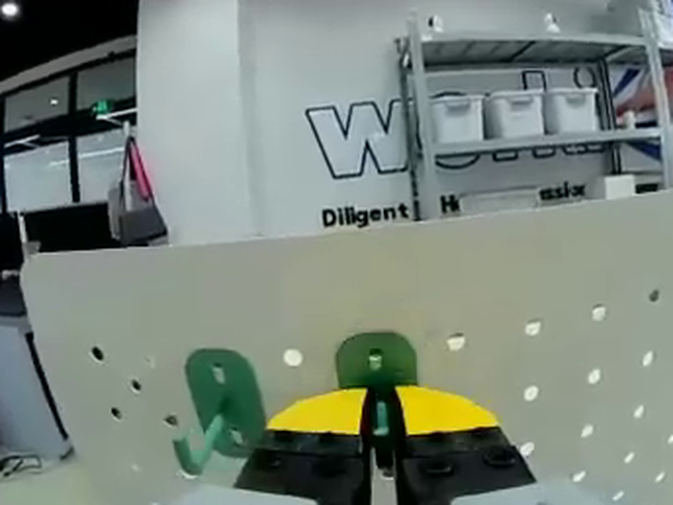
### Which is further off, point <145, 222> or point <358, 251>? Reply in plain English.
The more distant is point <145, 222>.

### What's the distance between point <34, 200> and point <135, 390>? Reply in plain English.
It comes to 4.21m.

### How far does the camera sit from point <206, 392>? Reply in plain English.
Looks like 0.13m.

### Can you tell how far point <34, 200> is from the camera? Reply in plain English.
About 3.19m.

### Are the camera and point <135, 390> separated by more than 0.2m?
nope

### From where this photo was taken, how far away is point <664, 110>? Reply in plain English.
1.69m or so.

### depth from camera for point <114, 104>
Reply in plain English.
Depth: 3.03m.

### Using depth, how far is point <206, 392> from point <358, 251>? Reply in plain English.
Straight line: 0.07m.

